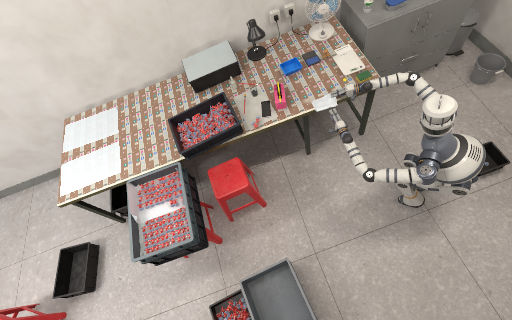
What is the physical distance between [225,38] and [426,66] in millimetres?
1987

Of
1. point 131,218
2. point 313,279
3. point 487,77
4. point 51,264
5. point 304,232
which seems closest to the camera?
point 131,218

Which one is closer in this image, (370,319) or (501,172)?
(370,319)

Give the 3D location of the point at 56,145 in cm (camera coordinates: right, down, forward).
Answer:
(-204.4, -14.9, 276.4)

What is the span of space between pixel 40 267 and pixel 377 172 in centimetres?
321.5

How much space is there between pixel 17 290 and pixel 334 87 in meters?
3.469

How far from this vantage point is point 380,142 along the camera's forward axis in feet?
8.287

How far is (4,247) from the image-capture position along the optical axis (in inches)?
113.16

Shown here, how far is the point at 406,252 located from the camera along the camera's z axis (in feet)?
6.825

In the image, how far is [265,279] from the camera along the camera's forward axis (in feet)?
6.790

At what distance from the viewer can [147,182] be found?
203.4 centimetres

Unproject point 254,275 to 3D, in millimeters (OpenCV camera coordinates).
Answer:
(-11, 841, 1964)

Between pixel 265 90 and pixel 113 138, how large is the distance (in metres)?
1.315

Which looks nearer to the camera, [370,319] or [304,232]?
[370,319]

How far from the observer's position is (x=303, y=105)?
78.38 inches

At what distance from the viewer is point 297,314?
1.923 m

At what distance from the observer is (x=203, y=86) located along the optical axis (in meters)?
2.235

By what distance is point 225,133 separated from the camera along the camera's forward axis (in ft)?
6.305

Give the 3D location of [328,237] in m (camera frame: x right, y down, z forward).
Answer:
(0.604, 0.645, 2.246)

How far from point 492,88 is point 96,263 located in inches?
160.77

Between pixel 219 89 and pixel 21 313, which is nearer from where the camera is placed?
pixel 219 89

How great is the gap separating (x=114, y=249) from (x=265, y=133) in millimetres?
1871

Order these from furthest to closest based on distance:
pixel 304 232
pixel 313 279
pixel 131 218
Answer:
1. pixel 304 232
2. pixel 313 279
3. pixel 131 218
